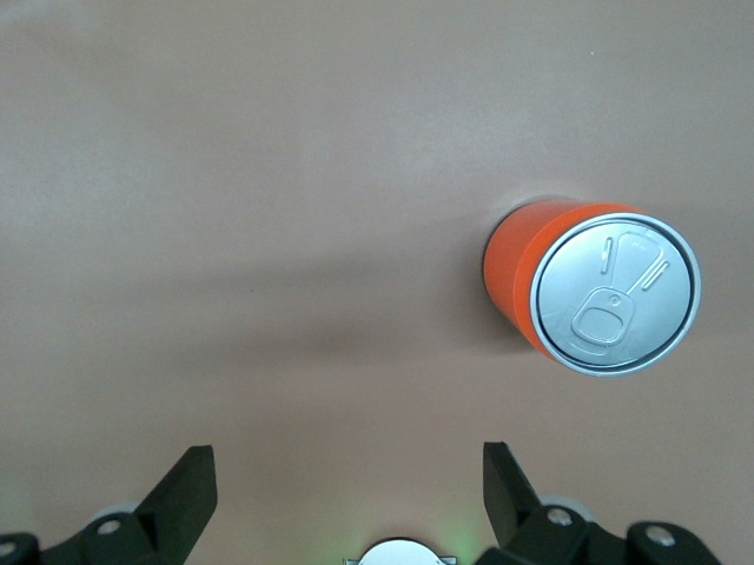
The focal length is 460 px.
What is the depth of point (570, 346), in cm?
45.9
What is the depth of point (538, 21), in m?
0.579
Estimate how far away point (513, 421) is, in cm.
69.1
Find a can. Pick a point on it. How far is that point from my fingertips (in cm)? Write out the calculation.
Where the fingertips would meet: at (349, 450), depth ~ 16.4 cm
Can: at (595, 279), depth ~ 44.4 cm
Ahead = object depth - fingertip depth = 44.4 - 16.4 = 28.0 cm
Right of the fingertips ~ 22.2 cm
Down from the fingertips ~ -6.4 cm
Total distance = sqrt(ahead**2 + right**2 + down**2) = sqrt(28.0**2 + 22.2**2 + (-6.4)**2) = 36.3 cm
